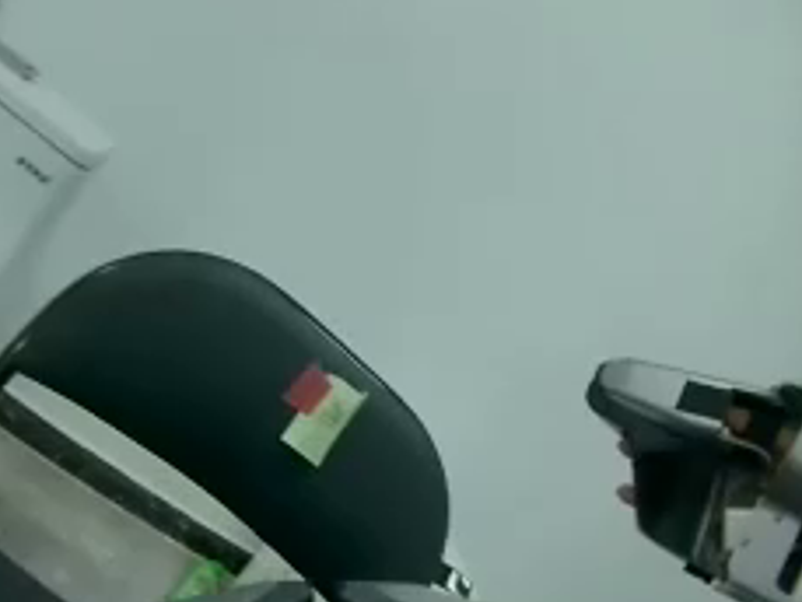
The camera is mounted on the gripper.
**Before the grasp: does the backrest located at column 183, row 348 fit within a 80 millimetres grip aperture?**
no

